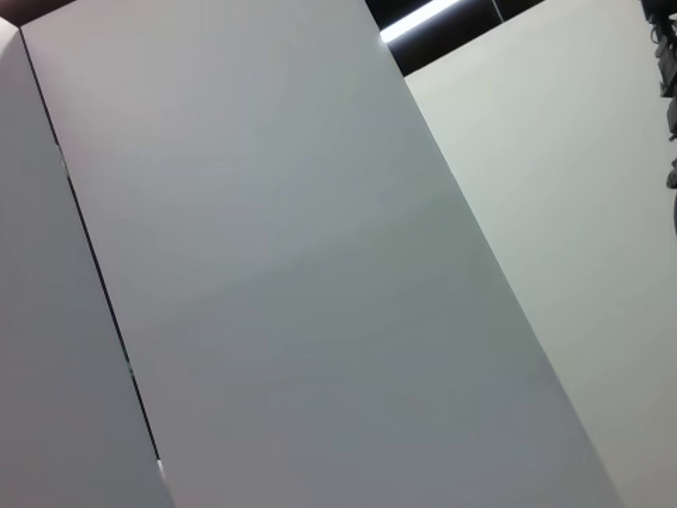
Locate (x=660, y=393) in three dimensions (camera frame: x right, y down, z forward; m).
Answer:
(0.720, 0.312, 1.927)

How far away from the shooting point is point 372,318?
37.31 inches

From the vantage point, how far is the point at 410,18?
355.3cm

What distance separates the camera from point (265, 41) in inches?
42.70

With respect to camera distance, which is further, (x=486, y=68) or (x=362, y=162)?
(x=486, y=68)

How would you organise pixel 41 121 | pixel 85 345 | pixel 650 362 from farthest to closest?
1. pixel 650 362
2. pixel 41 121
3. pixel 85 345

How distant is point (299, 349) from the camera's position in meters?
0.965

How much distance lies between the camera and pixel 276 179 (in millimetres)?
1029

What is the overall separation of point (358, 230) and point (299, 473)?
10.89 inches

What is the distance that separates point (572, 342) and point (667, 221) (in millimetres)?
362

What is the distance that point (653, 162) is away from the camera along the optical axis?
81.35 inches

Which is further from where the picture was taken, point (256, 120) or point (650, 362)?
point (650, 362)

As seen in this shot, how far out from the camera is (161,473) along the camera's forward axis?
3.210ft

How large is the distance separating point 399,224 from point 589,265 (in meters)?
1.212

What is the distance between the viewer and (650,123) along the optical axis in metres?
2.105

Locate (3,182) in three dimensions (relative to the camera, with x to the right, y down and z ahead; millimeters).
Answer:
(-386, -83, 1001)

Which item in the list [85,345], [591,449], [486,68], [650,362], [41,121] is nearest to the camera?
[591,449]

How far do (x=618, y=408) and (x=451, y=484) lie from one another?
1201 mm

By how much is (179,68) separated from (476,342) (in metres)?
0.528

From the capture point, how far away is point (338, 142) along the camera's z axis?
1016 mm

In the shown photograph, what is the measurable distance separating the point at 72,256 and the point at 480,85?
1.540m

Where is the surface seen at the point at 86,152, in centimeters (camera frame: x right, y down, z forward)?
(-32.8, -13.2, 112.4)

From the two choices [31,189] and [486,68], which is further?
[486,68]
